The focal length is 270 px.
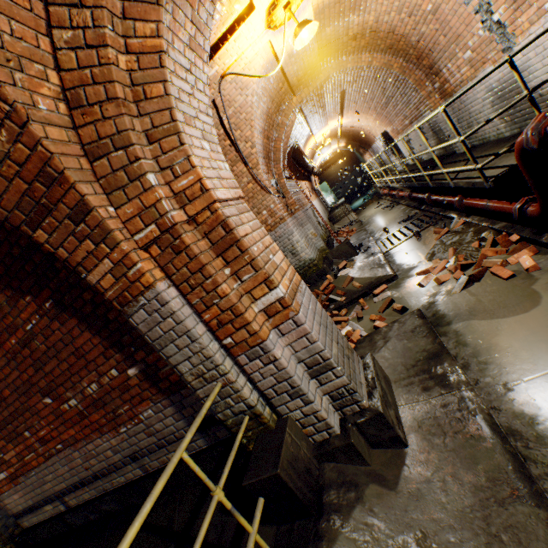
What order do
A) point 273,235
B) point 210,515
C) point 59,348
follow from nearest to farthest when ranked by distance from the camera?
point 210,515 → point 59,348 → point 273,235

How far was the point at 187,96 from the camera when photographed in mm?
2102

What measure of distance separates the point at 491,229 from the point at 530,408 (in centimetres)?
354

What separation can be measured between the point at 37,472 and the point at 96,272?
3526mm

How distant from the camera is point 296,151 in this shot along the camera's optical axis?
10.9 metres

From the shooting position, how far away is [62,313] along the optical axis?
2.68 m

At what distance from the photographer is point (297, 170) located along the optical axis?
12898 millimetres

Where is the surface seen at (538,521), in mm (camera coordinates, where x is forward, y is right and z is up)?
(1488, 1435, -1346)

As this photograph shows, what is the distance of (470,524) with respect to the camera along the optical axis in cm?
163

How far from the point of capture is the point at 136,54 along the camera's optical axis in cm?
184

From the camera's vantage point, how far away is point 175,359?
2295mm

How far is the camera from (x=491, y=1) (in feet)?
12.5

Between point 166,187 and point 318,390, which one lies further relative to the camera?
point 318,390

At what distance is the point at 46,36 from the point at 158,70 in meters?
0.73

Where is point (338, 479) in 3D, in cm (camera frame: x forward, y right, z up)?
(211, 50, -158)

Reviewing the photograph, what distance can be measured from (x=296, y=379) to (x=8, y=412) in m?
3.75

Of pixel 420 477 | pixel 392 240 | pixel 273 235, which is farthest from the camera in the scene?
pixel 392 240

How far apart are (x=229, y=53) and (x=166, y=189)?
10.9ft

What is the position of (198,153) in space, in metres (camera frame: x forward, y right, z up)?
(2.11, -0.58, 0.92)

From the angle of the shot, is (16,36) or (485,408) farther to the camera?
(485,408)

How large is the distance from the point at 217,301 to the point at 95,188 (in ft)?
3.94

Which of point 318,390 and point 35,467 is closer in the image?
point 318,390

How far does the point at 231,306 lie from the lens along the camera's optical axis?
2.13 m
